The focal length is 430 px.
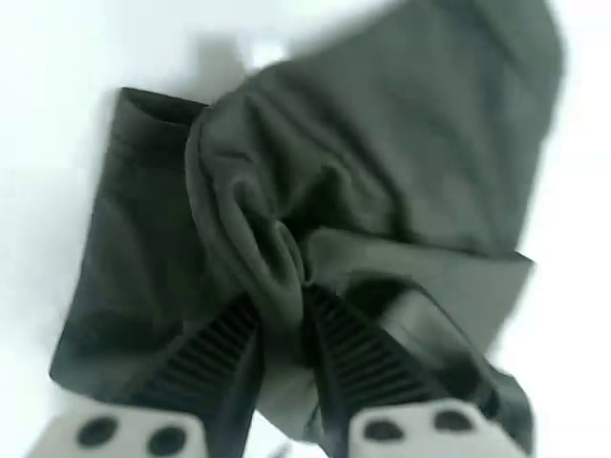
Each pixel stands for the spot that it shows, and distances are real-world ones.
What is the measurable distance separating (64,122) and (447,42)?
5.29 inches

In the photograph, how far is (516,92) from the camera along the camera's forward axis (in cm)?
14.6

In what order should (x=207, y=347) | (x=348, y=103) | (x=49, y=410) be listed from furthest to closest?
1. (x=49, y=410)
2. (x=348, y=103)
3. (x=207, y=347)

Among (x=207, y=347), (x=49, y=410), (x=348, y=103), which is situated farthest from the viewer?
(x=49, y=410)

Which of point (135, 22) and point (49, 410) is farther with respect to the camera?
point (49, 410)

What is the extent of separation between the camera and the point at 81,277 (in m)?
0.161

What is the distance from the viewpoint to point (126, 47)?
0.483 ft

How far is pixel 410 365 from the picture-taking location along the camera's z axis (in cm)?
9.4

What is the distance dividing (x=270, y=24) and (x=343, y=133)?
45 mm

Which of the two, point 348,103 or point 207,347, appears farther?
point 348,103

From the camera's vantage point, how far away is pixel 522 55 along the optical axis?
14.3cm

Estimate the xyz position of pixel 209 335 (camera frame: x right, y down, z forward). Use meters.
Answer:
(-0.025, 0.025, 0.103)

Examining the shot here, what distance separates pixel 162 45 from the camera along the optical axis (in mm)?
147

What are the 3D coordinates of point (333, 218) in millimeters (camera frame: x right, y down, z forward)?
(6, -4, 150)

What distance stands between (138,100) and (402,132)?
91mm

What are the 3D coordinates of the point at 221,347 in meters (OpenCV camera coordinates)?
(-0.022, 0.027, 0.099)

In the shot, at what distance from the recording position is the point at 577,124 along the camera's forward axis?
0.516ft

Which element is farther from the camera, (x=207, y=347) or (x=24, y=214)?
(x=24, y=214)

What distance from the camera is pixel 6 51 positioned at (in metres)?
0.147

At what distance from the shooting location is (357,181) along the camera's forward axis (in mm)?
147

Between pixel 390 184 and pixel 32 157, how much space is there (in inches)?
5.03

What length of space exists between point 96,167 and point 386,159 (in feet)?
0.338
